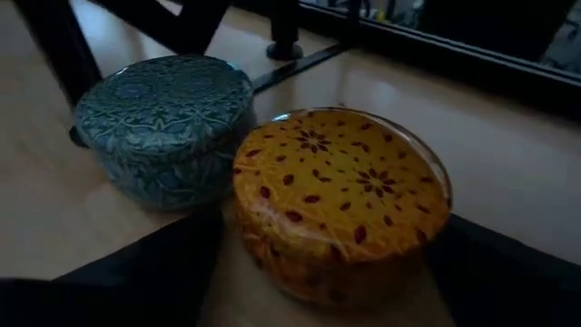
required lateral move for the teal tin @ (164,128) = left
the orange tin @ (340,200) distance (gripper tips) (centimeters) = 3.2
